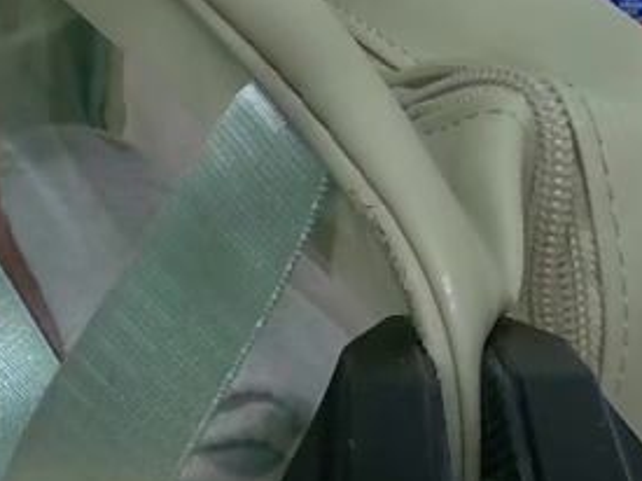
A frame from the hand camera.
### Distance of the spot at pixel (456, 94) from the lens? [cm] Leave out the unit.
12.1

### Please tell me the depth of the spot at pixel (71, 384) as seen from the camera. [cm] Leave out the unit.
13.3

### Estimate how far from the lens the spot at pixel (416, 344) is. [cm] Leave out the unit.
8.5

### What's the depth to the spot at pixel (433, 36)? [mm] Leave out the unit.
155

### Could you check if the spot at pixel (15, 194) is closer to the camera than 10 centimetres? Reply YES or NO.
NO

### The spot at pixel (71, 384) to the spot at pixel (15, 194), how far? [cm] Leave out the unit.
9.3

